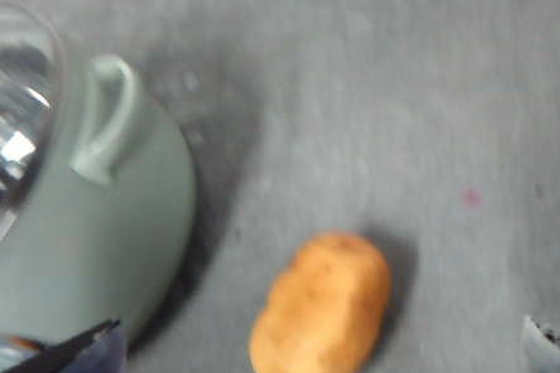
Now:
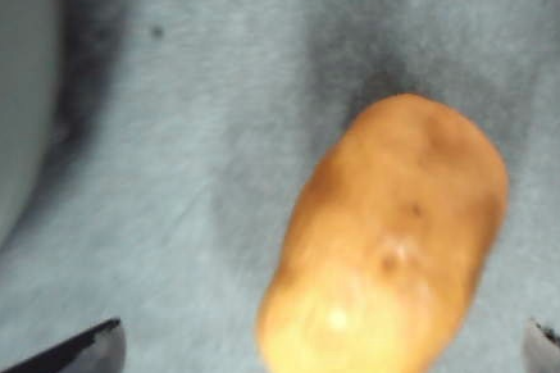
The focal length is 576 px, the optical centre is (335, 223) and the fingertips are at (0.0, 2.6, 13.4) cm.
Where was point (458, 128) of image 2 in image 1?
[356, 241]
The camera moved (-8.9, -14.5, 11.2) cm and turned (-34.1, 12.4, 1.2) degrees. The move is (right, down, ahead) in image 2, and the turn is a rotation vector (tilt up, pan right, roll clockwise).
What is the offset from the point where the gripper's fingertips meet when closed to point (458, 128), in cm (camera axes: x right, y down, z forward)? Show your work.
Same point in image 1: (356, 241)
Lens distortion: small
Without the rotation = (356, 241) rotated by (34.1, -12.4, -1.2) degrees = (214, -145)
Shift in y = -145 - 128 = -273 px
Pixels from centre = -145 - 223 = -368 px
Depth = (focal length * move down - pixels from centre * move ahead) / shift = (576 * (-14.5) - (-368) * 11.2) / (-273) = (-8352 - (-4121.6)) / (-273) = -4230.4 / (-273) = 15.5 cm
Right of the camera = (x - centre x) * depth / focal length = (458 - 335) * 15.5 / 576 = 3.3 cm
Down from the camera = (y - centre y) * depth / focal length = (128 - 223) * 15.5 / 576 = -2.6 cm
Offset = (right, down, depth) - fingertips = (3.3, -2.6, 15.5) - (0.0, 2.6, 13.4) = (3.3, -5.2, 2.1) cm
Would the fingertips close on that exact spot? no
